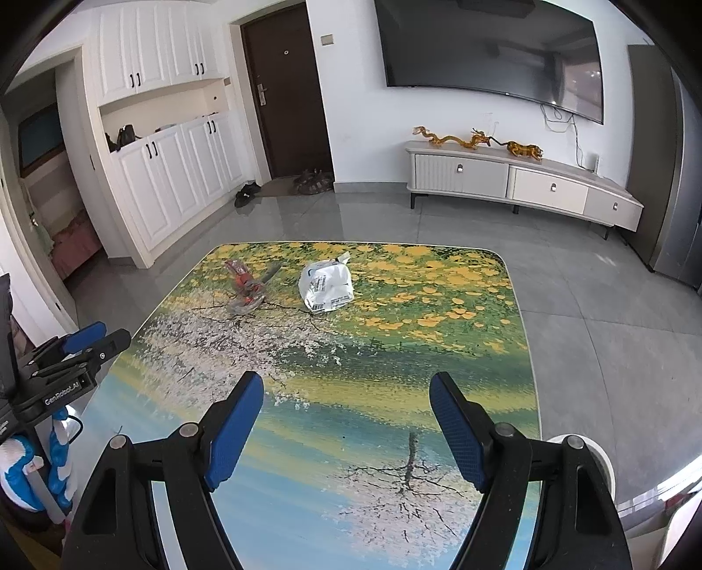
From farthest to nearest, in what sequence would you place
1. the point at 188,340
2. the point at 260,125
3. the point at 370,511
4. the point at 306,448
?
the point at 260,125
the point at 188,340
the point at 306,448
the point at 370,511

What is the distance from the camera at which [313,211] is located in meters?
1.818

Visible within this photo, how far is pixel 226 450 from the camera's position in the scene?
7.0cm

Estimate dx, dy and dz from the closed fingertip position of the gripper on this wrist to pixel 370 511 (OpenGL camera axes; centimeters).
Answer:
(1.8, -13.1, -4.3)

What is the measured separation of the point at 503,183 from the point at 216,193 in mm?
2348

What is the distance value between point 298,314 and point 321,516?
25.3cm

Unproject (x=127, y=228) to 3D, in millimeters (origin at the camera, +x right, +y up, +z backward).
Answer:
(-1521, 538, -1362)

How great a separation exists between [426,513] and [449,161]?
5.380ft

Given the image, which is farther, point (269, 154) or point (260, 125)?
point (269, 154)

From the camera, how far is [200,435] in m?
0.067

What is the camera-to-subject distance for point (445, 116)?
135.6cm

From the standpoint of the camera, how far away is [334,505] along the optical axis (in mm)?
180

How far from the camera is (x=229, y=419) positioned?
7.7 centimetres

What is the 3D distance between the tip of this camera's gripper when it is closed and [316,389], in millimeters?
155

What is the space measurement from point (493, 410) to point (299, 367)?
212 millimetres

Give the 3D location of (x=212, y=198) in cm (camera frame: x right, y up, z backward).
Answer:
(-123.8, 98.7, -212.8)

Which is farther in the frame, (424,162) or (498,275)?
(424,162)

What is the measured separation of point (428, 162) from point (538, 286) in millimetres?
935

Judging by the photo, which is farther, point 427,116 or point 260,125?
point 260,125

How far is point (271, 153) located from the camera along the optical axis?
2505 mm

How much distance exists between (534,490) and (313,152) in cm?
280.9

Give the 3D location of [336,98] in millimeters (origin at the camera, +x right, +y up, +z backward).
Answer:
(-69, 1455, -1487)

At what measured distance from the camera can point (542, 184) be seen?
1.202 meters

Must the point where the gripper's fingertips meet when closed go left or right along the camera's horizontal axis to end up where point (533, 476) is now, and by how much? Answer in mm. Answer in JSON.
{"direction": "right", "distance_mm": 56}

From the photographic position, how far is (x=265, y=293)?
380 millimetres

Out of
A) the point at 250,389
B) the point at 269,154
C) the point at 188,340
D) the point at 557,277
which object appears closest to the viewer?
the point at 250,389

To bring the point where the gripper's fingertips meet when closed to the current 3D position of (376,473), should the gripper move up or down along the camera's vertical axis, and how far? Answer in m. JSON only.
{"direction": "down", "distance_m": 0.107}
